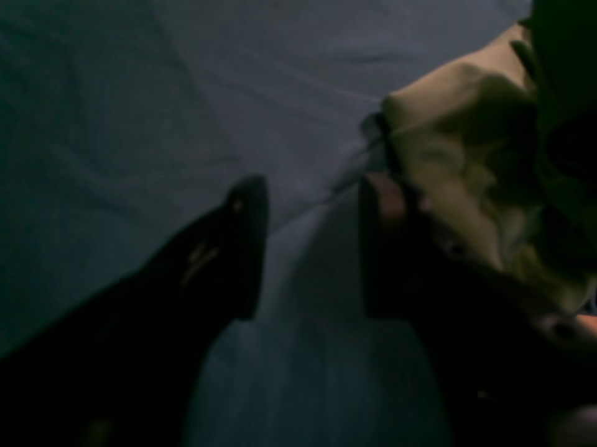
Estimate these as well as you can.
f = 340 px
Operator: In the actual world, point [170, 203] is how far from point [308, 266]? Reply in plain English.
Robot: Going straight from point [170, 203] to point [308, 266] covers 67 mm.
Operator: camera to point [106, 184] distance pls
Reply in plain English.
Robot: The z-distance from the camera to point [106, 184] is 141 mm.
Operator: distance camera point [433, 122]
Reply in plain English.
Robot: Looking through the camera, point [433, 122] is about 181 mm away.
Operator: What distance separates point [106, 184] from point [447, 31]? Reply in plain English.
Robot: The direct distance between point [106, 184] and point [447, 31] works out to 226 mm.
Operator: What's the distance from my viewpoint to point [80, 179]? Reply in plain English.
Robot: Looking through the camera, point [80, 179] is about 138 mm away.
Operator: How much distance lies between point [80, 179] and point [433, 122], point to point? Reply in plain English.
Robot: A string stretched from point [80, 179] to point [433, 122] would measure 168 mm.
